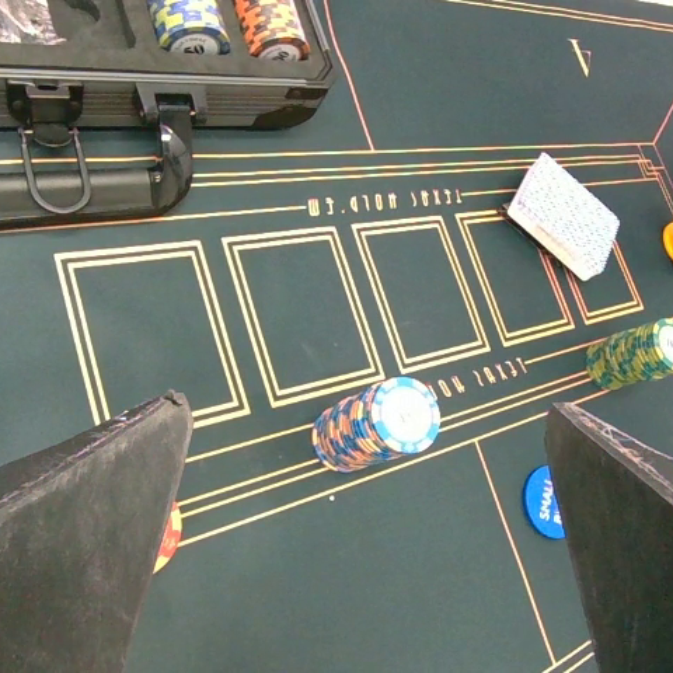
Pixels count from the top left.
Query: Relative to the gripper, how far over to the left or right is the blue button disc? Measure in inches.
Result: 4.4 to the right
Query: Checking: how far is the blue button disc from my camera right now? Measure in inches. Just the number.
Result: 16.2
